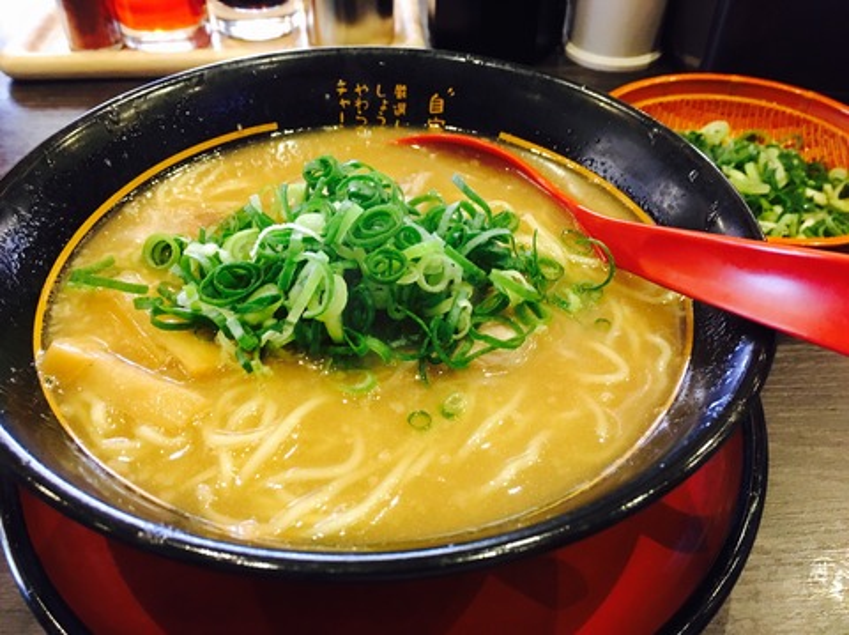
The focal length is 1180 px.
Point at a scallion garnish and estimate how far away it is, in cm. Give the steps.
Position in the image: (358, 273)
Opposite edges: (76, 273), (607, 278)
Apparent size = √((607 − 76)² + (278 − 273)²) = 531 px
Real size ≈ 13.5 cm
Distance = focal length × real size ÷ apparent size = 1180 × 13.5 ÷ 531 = 30.0 cm
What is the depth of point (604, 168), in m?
0.353
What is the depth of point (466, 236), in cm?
31.3
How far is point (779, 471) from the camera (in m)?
0.318
